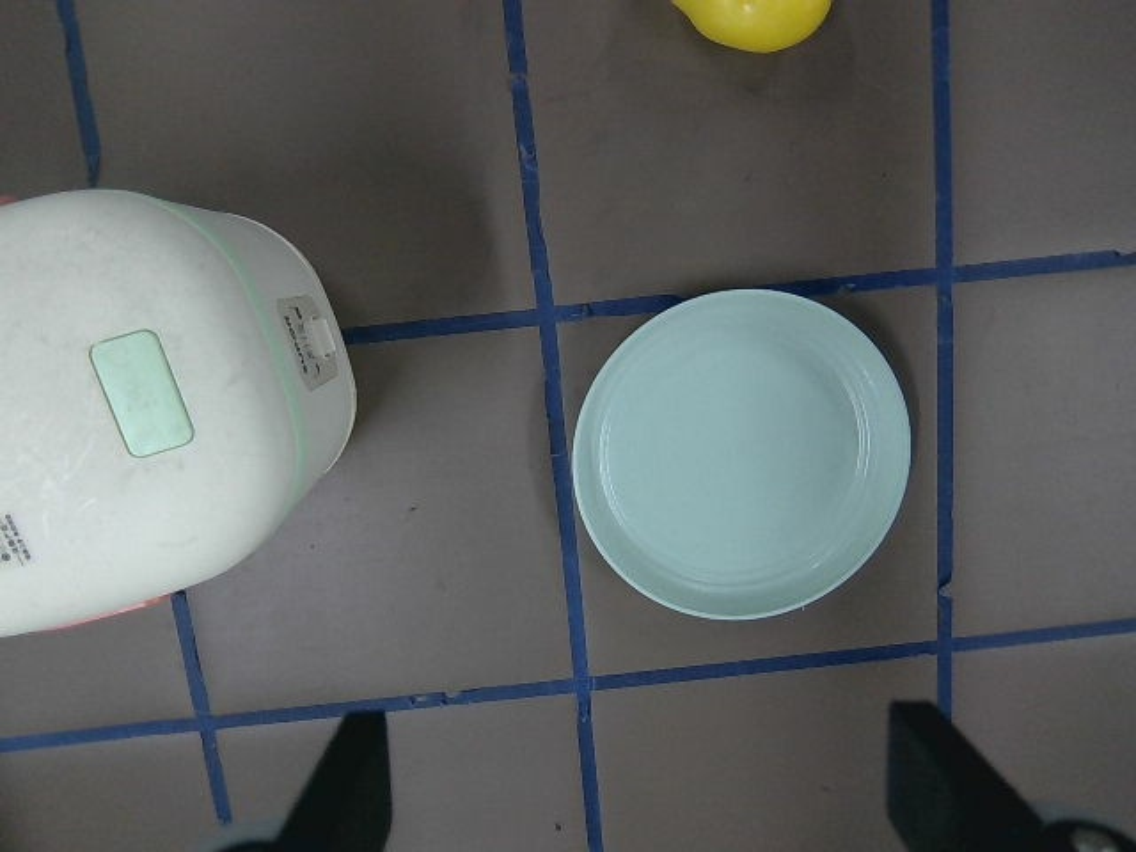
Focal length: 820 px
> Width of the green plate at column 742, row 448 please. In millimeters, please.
I'd estimate 203 millimeters.
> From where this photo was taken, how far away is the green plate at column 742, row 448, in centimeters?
Maybe 50.3 centimeters.
